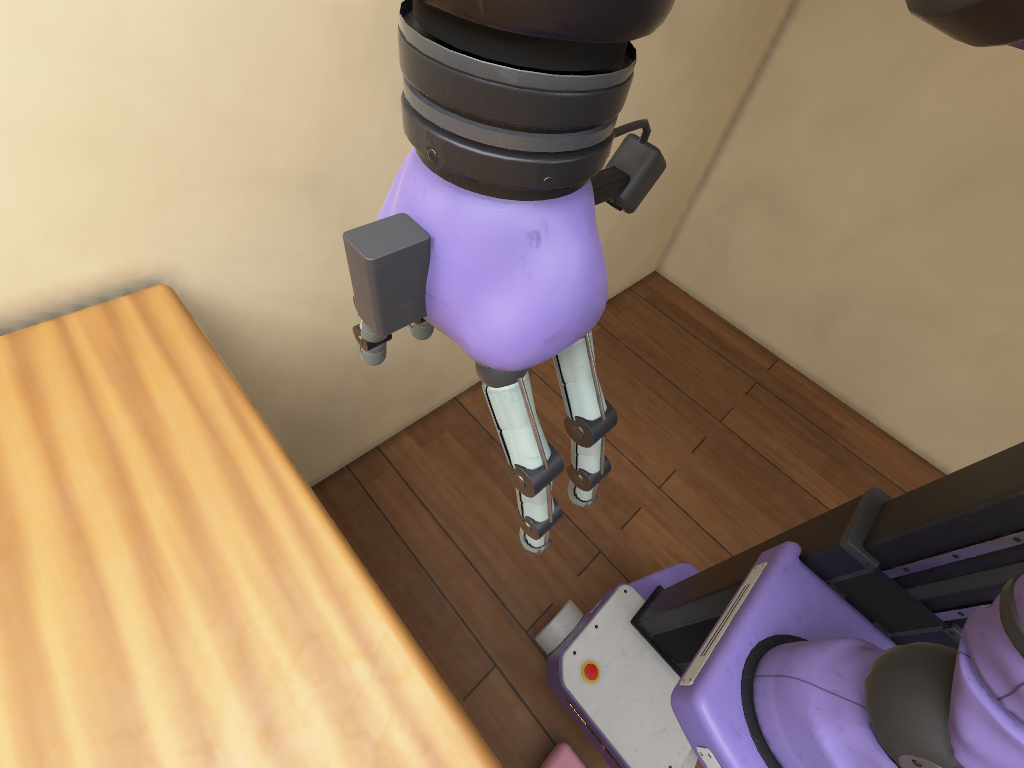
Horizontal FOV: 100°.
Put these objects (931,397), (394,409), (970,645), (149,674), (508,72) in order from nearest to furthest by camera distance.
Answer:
(508,72)
(970,645)
(149,674)
(394,409)
(931,397)

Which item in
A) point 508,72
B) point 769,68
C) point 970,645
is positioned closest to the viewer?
point 508,72

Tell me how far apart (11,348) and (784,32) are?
90.78 inches

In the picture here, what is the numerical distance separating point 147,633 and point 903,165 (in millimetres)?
2290

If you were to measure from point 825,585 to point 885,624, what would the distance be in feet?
0.243

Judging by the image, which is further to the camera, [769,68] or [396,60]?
[769,68]

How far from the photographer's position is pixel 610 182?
0.172m

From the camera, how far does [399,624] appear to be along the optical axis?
454 millimetres

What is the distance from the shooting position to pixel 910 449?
1.937 m

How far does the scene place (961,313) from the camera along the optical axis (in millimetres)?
1587

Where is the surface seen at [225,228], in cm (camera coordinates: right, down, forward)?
(-47.8, -26.0, 71.3)

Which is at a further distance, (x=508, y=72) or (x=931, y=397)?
(x=931, y=397)

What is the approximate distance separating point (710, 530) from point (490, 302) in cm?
170.5

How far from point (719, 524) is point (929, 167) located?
4.698 ft

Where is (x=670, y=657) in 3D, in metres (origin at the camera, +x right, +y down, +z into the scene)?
(0.393, 0.678, 1.058)

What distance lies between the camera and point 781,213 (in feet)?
6.086

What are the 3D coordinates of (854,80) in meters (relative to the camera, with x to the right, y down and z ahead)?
(1.199, -1.063, 1.495)

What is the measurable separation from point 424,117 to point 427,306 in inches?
2.10

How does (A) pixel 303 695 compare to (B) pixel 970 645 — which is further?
(A) pixel 303 695

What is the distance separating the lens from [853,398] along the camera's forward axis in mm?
2009

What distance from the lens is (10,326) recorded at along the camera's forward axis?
0.603 m

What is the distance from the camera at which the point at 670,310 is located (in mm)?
2267

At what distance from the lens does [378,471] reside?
1.511 metres
